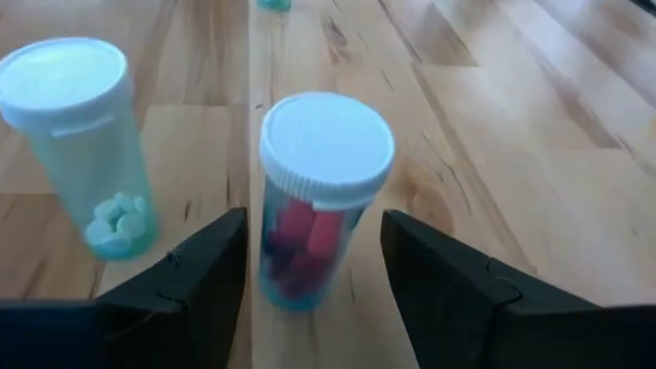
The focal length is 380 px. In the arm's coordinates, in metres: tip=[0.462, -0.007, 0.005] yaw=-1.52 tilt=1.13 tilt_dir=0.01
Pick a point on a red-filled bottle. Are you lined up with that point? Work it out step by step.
Red-filled bottle: at (320, 198)
Spot straight below the gripper: (322, 227)
Gap right in the picture ~ -0.007 m
Gap up in the picture ~ -0.020 m, ignoring height (the point only appears above the landing spot because of the viewpoint)
Picture right, in the arm's axes = (cos(yaw), sin(yaw)) = (cos(-1.52), sin(-1.52)) = (0.051, -0.999)
Picture up, in the arm's axes = (-sin(yaw), cos(yaw)) = (0.999, 0.051)
Move = gap right * picture right + gap up * picture up = -0.007 * (0.051, -0.999) + (-0.020) * (0.999, 0.051) = (-0.020, 0.006) m
Target = tip + move = (0.462, -0.007) + (-0.020, 0.006) = (0.442, -0.001) m
Length of the move = sqrt((-0.020)**2 + 0.006**2) = 0.021 m
Lined up (within 0.02 m)? 0.021 >= 0.02, so no
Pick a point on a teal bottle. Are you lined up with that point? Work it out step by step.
Teal bottle: at (75, 141)
Spot straight below the gripper: (322, 227)
Gap right in the picture ~ -0.056 m
Gap up in the picture ~ -0.006 m, ignoring height (the point only appears above the landing spot because of the viewpoint)
Picture right, in the arm's axes = (cos(yaw), sin(yaw)) = (cos(-1.52), sin(-1.52)) = (0.051, -0.999)
Picture up, in the arm's axes = (-sin(yaw), cos(yaw)) = (0.999, 0.051)
Move = gap right * picture right + gap up * picture up = -0.056 * (0.051, -0.999) + (-0.006) * (0.999, 0.051) = (-0.009, 0.056) m
Target = tip + move = (0.462, -0.007) + (-0.009, 0.056) = (0.453, 0.049) m
Length of the move = sqrt((-0.009)**2 + 0.056**2) = 0.057 m
Lined up (within 0.02 m)? 0.057 >= 0.02, so no
